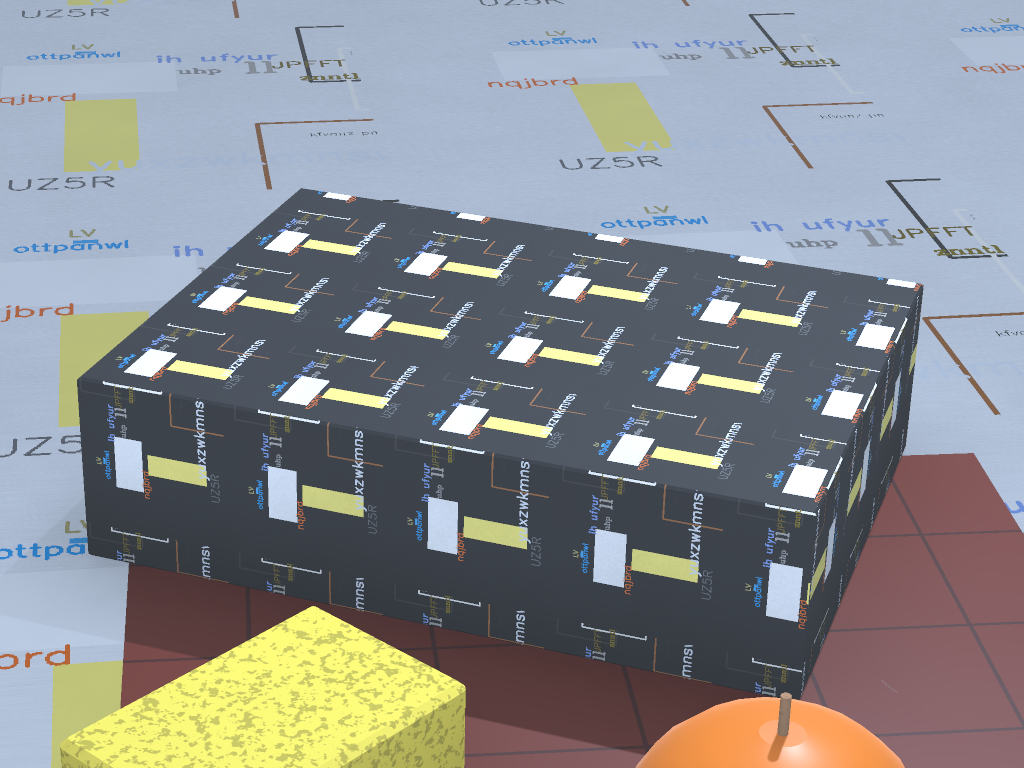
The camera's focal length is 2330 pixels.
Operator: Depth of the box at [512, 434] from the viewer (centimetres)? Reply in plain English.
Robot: It's about 66.9 centimeters away.
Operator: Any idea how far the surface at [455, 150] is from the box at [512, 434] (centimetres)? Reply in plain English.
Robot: I get 39.6 centimeters.
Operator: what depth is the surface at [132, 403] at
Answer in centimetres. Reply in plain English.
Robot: I'd say 69.2 centimeters.
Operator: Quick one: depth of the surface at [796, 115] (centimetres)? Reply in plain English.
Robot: Approximately 109.8 centimeters.
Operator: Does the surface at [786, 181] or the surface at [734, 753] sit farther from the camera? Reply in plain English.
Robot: The surface at [786, 181].
